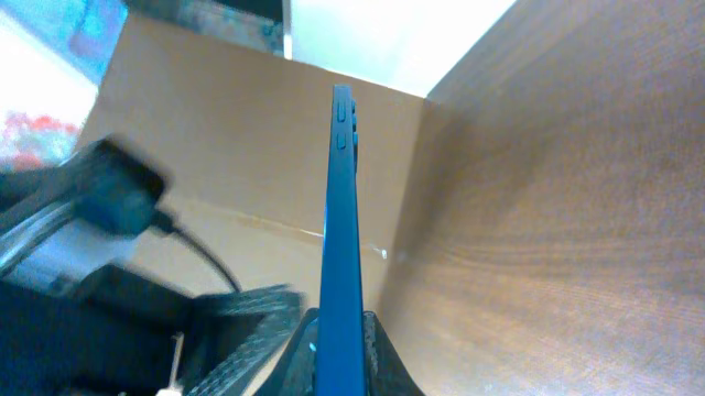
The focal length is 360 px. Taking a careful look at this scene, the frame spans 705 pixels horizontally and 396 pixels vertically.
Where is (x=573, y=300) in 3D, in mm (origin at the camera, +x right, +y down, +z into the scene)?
(187, 87, 296)

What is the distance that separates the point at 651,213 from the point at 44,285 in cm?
35.9

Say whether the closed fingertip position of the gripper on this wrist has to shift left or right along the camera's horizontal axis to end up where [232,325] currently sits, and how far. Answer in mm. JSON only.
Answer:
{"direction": "left", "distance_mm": 55}

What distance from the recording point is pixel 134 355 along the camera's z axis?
0.17m

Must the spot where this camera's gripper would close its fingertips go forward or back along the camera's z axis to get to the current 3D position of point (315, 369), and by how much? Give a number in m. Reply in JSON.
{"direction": "back", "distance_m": 0.032}

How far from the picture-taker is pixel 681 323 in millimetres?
214

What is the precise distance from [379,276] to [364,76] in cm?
49.4

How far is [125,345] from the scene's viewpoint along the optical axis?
0.547 feet

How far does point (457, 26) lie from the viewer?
64.6cm

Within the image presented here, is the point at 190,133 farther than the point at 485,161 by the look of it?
Yes

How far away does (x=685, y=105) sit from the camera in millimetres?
248

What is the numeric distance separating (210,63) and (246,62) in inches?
3.29

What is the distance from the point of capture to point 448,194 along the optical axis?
2.017 ft

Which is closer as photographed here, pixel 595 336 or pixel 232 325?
pixel 232 325

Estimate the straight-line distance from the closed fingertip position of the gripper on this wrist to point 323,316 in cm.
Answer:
2.6

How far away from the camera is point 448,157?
2.160ft

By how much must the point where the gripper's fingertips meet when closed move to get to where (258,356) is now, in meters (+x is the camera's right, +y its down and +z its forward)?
(-0.039, 0.033, 0.056)

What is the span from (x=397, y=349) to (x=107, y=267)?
579 mm

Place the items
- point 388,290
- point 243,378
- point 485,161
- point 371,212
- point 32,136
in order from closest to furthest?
point 243,378 → point 485,161 → point 388,290 → point 371,212 → point 32,136

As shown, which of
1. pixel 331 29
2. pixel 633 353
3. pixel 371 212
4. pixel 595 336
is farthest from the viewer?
pixel 371 212

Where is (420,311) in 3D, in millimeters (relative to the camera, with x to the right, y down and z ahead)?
(118, 193, 598)

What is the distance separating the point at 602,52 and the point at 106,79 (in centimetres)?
96.0

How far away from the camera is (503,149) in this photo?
0.48 metres

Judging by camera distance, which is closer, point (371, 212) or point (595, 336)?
point (595, 336)

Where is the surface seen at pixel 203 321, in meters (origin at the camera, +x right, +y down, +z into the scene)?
(-0.075, 0.064, 0.182)

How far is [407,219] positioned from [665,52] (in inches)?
22.50

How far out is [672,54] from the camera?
0.880ft
